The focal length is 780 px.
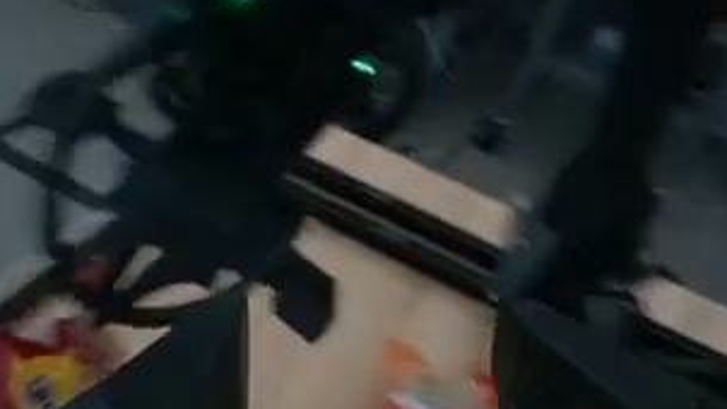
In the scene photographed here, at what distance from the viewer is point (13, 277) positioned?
591 millimetres

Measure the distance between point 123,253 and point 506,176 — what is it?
237.3cm

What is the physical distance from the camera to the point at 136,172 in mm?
362

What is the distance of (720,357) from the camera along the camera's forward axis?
29.46 inches

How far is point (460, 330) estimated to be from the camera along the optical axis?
0.71m

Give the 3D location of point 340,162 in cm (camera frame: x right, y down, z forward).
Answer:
(-2.7, -4.7, 86.8)

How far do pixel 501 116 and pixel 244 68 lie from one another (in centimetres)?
277.3

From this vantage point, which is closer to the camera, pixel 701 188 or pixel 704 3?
pixel 704 3

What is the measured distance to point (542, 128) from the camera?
3.04m

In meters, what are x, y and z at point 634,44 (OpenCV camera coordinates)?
(0.195, -0.116, 0.576)

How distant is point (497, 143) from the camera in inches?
112.27

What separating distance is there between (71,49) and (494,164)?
1.52 metres

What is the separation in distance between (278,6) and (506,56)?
10.615 ft

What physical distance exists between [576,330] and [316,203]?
0.69 metres

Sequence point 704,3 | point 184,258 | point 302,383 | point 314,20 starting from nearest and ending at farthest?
point 314,20 → point 184,258 → point 704,3 → point 302,383

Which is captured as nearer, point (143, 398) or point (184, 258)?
point (143, 398)

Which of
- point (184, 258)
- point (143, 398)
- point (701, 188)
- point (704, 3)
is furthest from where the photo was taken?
point (701, 188)

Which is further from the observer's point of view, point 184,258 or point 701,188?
point 701,188

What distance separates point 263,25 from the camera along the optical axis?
1.001 ft

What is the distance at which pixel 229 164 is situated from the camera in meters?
0.34

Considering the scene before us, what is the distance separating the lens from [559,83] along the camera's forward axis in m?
3.25

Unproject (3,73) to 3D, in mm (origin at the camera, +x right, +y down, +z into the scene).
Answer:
(-1147, -418, 2399)

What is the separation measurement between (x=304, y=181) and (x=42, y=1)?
2482 millimetres
